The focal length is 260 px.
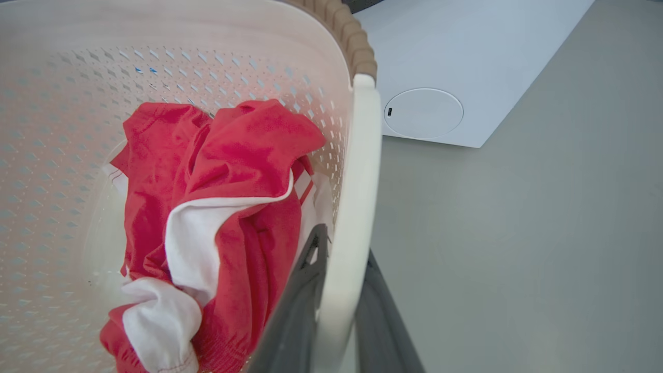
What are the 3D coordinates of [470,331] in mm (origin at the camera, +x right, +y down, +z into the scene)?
(197, 178, 358)

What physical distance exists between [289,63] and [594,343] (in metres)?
0.51

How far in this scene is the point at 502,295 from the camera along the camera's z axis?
371 millimetres

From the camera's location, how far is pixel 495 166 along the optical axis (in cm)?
39.2

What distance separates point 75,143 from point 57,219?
0.07m

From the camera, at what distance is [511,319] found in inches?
14.16

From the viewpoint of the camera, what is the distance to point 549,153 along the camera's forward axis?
37.8 cm

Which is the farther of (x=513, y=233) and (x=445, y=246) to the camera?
(x=513, y=233)

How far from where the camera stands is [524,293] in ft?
1.21

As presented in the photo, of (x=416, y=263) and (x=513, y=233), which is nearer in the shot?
(x=416, y=263)

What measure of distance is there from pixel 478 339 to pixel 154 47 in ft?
1.61

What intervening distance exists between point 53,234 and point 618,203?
2.390ft

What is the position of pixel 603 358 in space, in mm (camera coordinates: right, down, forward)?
(366, 205, 320)

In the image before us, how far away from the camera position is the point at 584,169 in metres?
0.39

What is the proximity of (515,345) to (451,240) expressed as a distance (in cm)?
19.1

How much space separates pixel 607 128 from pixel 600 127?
1.00 inches

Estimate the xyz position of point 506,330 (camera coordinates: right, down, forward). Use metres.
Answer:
(0.249, 0.176, 0.355)

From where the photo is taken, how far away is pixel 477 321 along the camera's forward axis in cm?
36.2

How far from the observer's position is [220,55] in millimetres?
184

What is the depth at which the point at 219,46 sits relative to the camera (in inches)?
7.03
